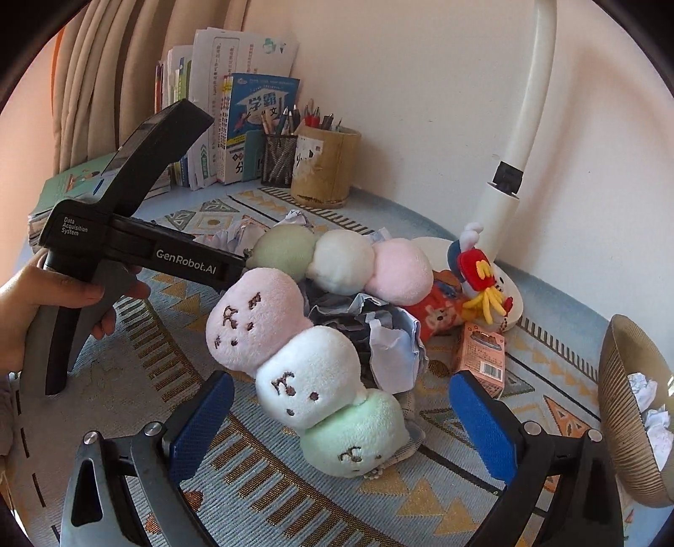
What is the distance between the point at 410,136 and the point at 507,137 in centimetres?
14.6

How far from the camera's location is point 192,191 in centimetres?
37.2

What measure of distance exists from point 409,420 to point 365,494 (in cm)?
5.1

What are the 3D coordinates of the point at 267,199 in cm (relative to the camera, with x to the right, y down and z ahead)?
(-11.2, -15.2, 37.2)

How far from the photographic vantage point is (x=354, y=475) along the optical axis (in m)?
0.107

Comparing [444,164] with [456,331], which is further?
[444,164]

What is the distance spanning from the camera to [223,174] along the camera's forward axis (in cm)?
38.9

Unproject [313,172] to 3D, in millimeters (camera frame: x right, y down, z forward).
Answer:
(-37, -176, 337)

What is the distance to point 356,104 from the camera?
0.345 metres

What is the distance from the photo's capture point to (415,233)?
361 mm

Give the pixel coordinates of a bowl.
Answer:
(619, 379)

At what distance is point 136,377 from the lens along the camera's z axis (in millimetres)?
131

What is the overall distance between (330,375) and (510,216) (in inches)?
10.48

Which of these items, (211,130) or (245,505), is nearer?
(245,505)

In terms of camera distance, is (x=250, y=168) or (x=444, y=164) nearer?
(x=444, y=164)

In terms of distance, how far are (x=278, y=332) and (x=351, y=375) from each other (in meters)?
0.035

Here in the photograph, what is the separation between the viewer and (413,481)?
118 millimetres

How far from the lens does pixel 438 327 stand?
0.195m
